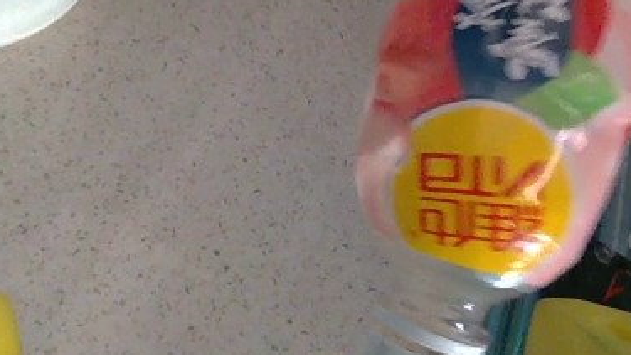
Operator: how far ahead of the gripper tips is the bottle at pixel 505,59 along its axis
Give it in mm.
Robot: approx. 76 mm
Operator: How much do the fingers need to go left or right to get in line with the bottle at pixel 505,59 in mm?
Robot: right 56 mm
